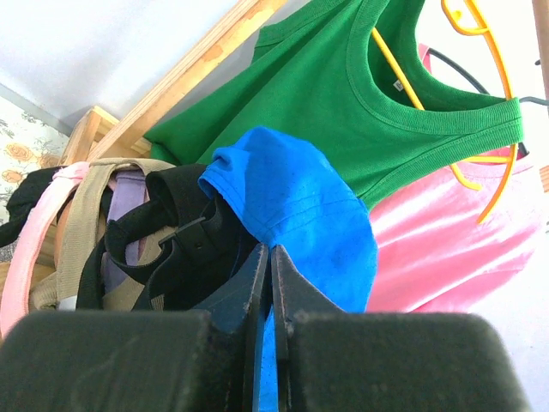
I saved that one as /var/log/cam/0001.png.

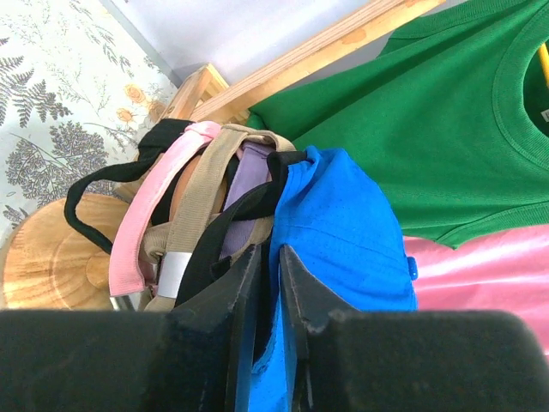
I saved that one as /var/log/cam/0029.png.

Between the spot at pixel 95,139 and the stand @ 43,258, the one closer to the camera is the stand @ 43,258.
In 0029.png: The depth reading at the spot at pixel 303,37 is forty-three centimetres.
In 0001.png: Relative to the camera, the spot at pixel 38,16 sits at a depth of thirty-nine centimetres.
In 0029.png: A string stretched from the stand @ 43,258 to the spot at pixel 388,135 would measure thirty-six centimetres.
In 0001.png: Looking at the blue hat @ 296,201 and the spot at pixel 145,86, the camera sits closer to the blue hat @ 296,201.
